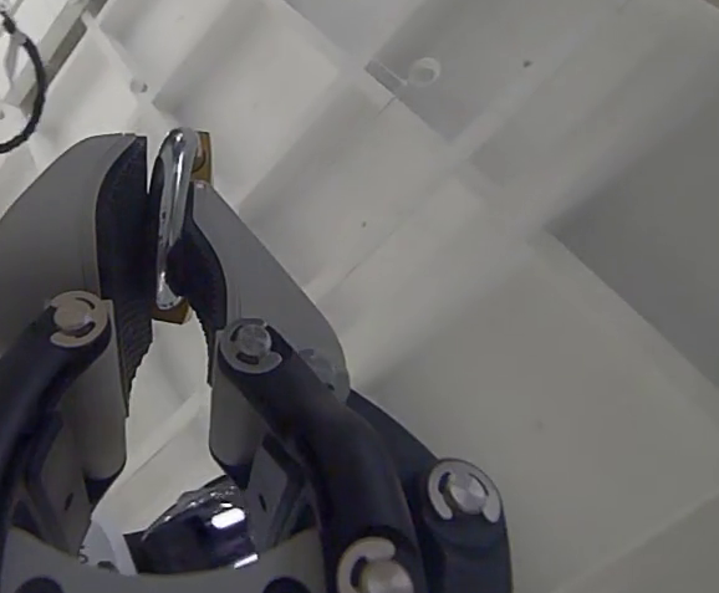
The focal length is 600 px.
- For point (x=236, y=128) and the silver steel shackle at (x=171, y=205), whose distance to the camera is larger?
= point (x=236, y=128)
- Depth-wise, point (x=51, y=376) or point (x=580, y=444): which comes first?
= point (x=51, y=376)
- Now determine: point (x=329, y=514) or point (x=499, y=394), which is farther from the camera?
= point (x=499, y=394)
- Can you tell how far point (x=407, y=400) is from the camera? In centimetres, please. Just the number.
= 429
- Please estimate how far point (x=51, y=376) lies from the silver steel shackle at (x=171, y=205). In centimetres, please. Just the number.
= 5
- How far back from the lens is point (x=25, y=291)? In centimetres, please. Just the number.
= 9
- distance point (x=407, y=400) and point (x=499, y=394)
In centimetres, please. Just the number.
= 58
